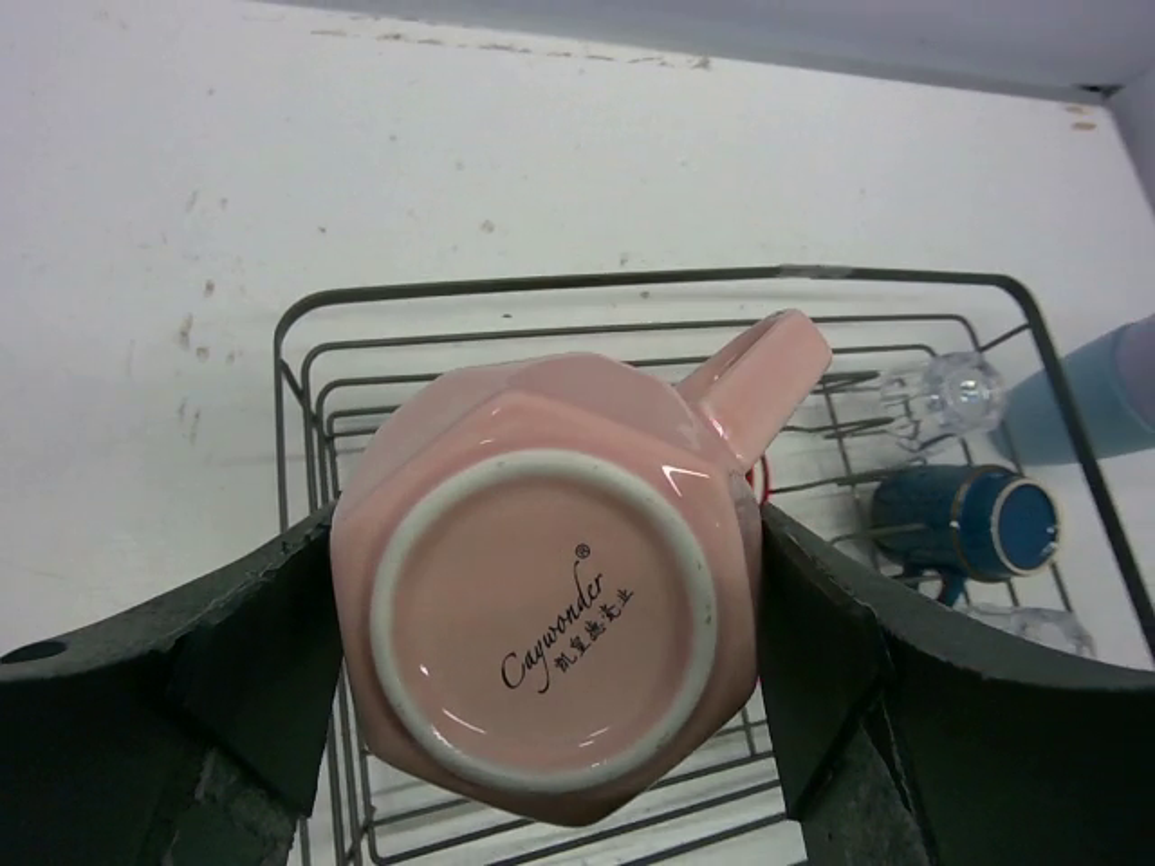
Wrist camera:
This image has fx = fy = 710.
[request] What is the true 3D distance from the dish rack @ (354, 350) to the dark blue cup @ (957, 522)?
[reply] Straight line: 338 millimeters.
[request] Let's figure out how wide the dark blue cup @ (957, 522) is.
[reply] I'd estimate 60 millimeters.
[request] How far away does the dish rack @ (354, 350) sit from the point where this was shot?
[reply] Close to 392 millimeters.
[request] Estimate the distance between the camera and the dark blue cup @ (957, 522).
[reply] Roughly 367 millimeters.
